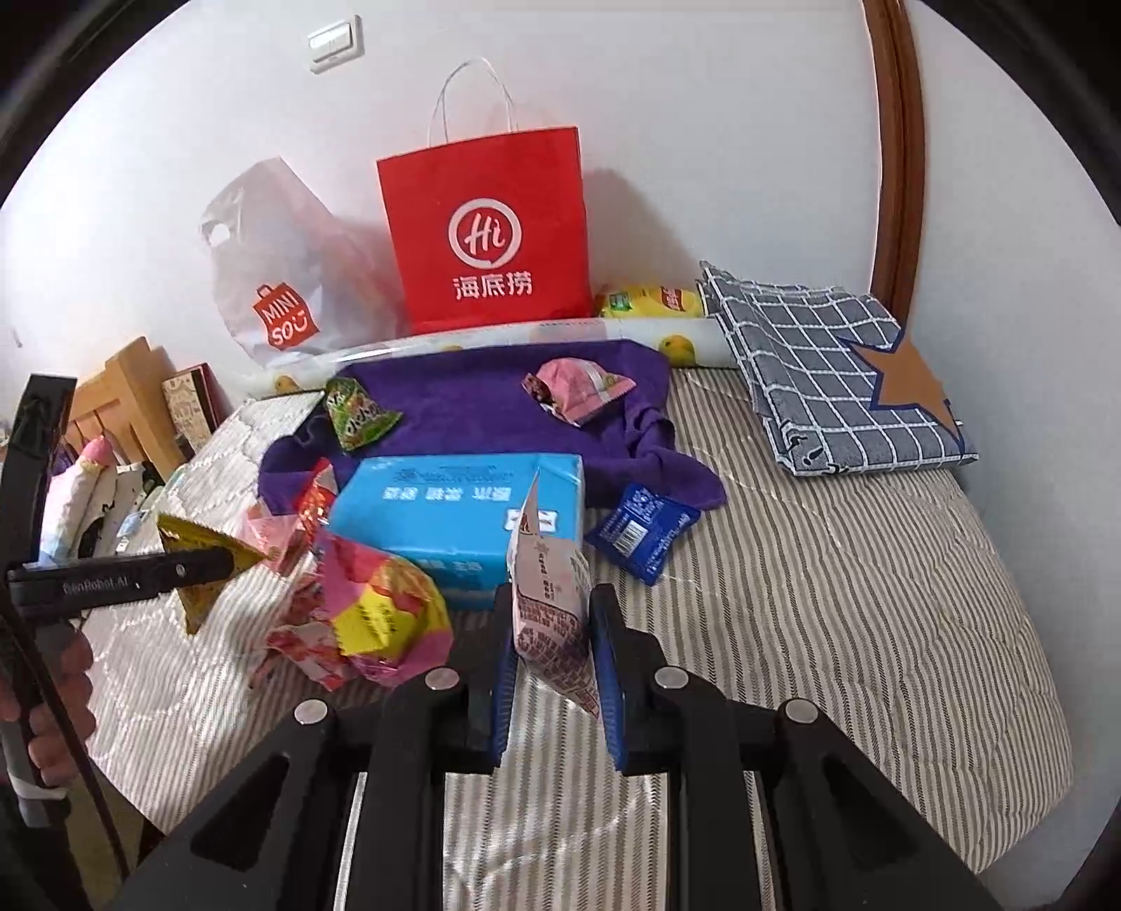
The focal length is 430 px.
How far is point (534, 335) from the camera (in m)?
0.449
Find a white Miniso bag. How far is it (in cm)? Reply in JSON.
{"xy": [298, 289], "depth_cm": 42.6}
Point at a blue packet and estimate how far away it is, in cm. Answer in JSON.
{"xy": [636, 536], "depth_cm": 27.0}
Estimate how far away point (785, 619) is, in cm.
23.0
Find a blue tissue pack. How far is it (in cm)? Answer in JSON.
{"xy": [445, 514], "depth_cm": 23.5}
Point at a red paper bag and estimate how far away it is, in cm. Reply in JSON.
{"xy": [488, 225], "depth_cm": 41.2}
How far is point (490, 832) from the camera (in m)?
0.156
